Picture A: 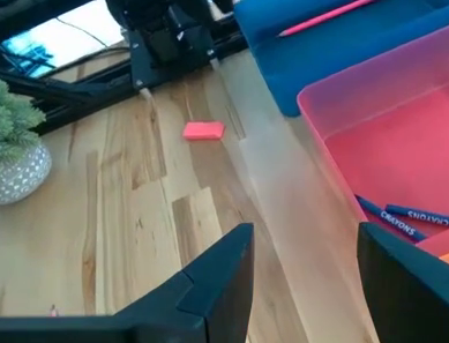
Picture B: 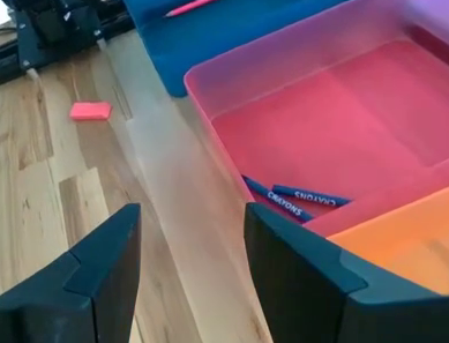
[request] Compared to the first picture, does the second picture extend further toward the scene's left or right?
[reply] right
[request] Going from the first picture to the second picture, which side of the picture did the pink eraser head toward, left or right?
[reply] left
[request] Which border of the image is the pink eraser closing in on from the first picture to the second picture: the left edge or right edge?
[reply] left edge
